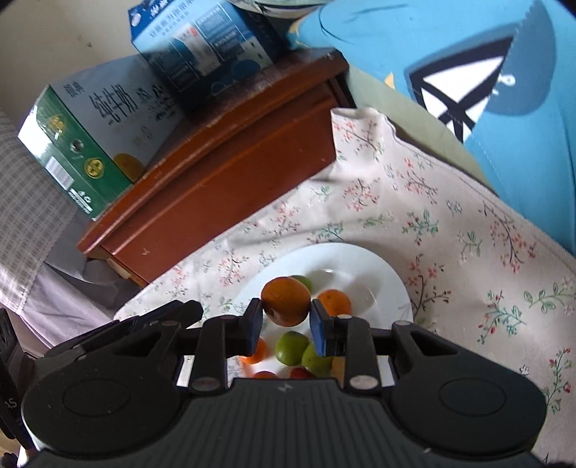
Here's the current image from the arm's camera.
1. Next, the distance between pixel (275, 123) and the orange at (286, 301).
Roughly 26.0 centimeters in a straight line.
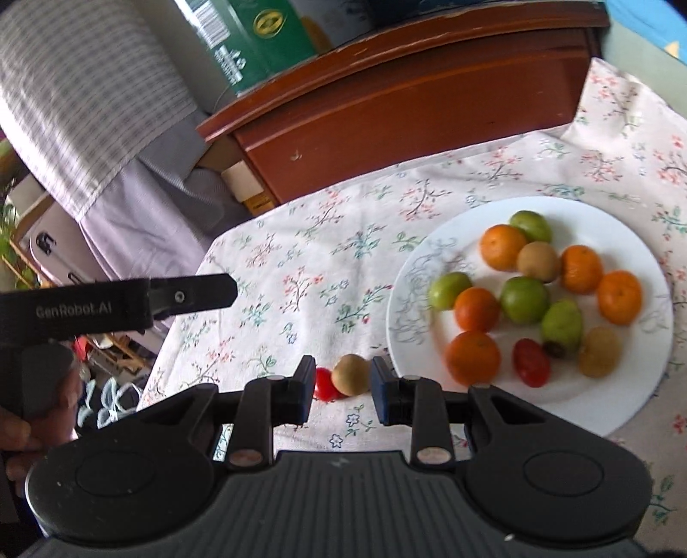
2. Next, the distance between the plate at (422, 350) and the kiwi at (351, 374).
Roughly 4.8 centimeters in a straight line.
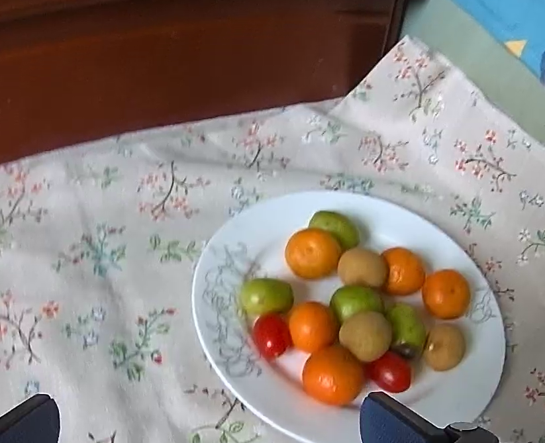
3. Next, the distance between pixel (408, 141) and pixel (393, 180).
Roughly 5.9 centimeters in a straight line.
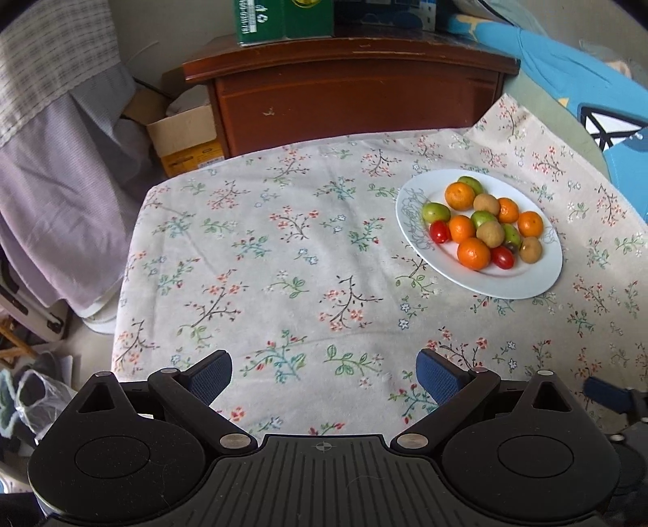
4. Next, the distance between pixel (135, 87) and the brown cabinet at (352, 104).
Roughly 47.0 centimeters in a straight line.
